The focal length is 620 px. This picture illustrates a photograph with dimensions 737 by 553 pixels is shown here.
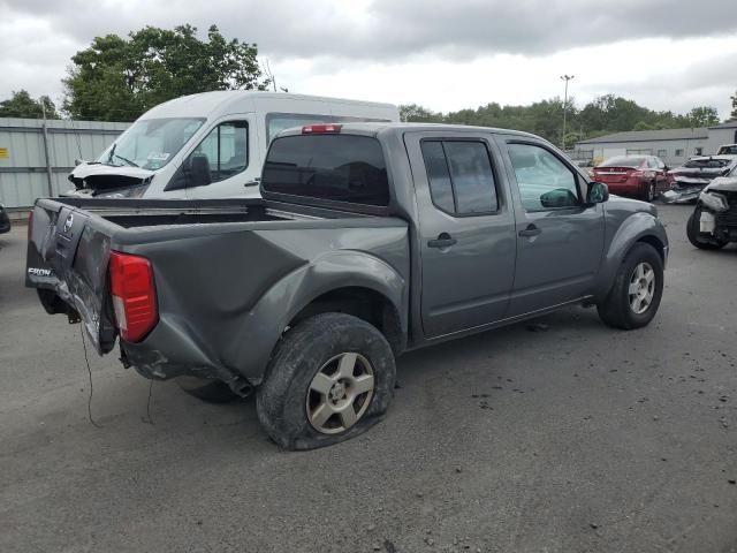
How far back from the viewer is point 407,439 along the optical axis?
347 cm

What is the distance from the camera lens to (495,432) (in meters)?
3.55

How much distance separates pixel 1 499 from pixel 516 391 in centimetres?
301

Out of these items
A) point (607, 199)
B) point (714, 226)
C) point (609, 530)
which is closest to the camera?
point (609, 530)

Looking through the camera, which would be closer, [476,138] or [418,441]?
[418,441]

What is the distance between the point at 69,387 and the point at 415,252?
2560 mm

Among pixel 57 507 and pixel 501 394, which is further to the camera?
pixel 501 394

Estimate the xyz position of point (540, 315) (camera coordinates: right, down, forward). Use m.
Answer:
(1.35, 0.30, 4.82)

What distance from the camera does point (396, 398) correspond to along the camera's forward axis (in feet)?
13.3

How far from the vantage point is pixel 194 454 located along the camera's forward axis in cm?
332

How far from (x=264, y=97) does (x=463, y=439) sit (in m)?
6.30

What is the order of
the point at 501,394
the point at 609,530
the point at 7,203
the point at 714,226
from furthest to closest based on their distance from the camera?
the point at 7,203, the point at 714,226, the point at 501,394, the point at 609,530

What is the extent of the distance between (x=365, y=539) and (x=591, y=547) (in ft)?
3.06

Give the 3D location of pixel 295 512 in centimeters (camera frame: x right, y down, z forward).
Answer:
(-33, 106, 278)

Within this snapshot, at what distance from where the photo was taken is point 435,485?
300cm

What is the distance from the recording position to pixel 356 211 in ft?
13.0

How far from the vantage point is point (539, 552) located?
252cm

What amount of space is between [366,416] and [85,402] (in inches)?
73.6

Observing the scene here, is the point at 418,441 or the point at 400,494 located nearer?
the point at 400,494

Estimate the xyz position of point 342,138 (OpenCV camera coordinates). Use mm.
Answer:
(-173, -917, 4109)

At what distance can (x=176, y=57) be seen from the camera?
91.1 ft

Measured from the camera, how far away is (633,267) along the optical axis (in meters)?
5.34

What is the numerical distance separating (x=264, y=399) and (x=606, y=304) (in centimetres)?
344
